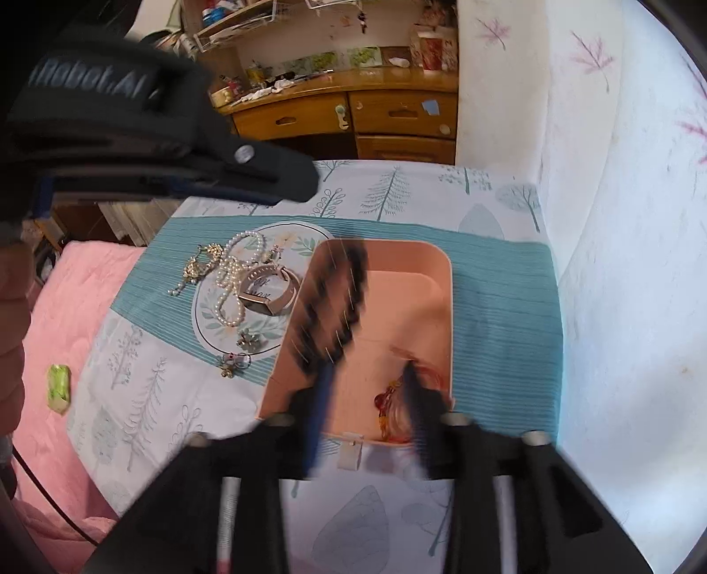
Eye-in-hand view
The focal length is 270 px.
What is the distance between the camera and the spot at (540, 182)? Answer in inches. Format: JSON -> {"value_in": 13.2}
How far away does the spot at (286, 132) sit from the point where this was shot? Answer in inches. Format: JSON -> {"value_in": 34.6}
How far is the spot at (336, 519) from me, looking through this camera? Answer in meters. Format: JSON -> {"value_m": 0.170}
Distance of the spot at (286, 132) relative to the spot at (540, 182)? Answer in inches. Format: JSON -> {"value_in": 35.8}
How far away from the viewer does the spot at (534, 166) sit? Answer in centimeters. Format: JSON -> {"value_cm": 37.9}
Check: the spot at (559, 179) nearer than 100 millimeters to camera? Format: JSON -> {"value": false}
